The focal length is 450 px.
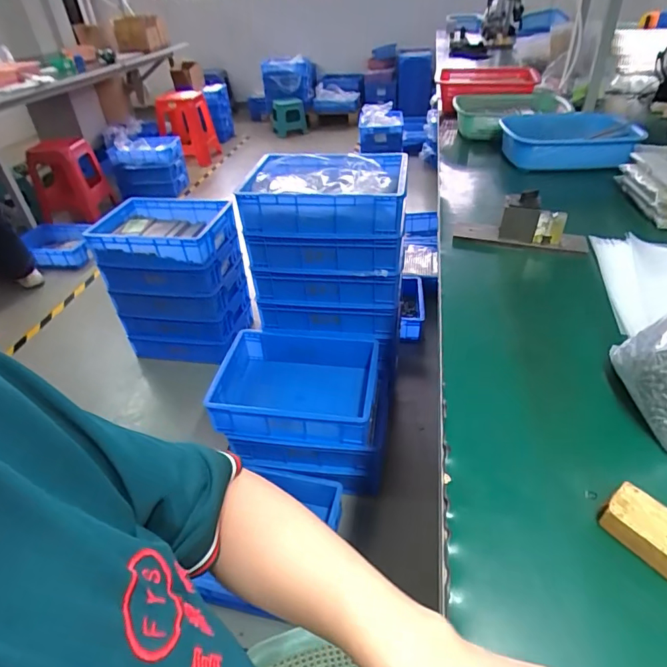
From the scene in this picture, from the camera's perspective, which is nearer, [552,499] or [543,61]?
[552,499]

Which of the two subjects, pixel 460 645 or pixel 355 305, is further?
pixel 355 305

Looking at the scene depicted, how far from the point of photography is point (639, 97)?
1314 mm

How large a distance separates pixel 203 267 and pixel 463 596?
1.25 meters

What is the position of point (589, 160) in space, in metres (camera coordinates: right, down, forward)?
(0.555, -0.374, 0.977)

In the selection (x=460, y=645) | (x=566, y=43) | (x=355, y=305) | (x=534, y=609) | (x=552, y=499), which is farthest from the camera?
(x=566, y=43)

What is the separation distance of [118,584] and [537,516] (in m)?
0.34

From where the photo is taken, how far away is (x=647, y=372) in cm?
43.5

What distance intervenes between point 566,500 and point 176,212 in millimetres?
1548

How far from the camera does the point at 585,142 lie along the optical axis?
3.119 feet

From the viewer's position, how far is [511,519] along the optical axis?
0.39 metres

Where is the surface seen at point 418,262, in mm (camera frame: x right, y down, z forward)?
(365, -305, 1934)

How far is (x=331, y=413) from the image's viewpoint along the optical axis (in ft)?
3.46

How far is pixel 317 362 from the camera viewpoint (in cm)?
132.0

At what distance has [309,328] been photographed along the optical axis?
1.28 metres

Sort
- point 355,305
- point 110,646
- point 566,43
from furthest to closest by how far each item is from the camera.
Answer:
point 566,43
point 355,305
point 110,646

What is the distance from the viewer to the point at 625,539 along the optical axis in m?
0.36

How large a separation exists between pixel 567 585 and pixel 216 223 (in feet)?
4.45

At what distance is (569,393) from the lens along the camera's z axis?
50.1cm

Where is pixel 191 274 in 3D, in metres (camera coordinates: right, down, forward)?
(-0.451, -0.188, 1.434)

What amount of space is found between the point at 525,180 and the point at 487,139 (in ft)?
0.74

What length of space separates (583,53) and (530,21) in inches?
35.79

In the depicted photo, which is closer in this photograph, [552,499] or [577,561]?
[577,561]
